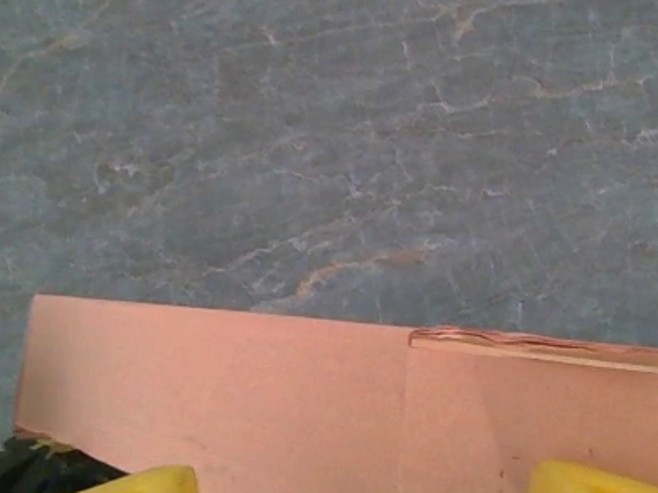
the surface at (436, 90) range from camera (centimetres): 42.6
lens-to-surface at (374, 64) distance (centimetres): 44.6
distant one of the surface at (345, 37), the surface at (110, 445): surface at (345, 37)
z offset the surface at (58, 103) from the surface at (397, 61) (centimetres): 7.5
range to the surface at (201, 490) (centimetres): 13.2
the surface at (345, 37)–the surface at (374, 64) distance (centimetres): 3.3
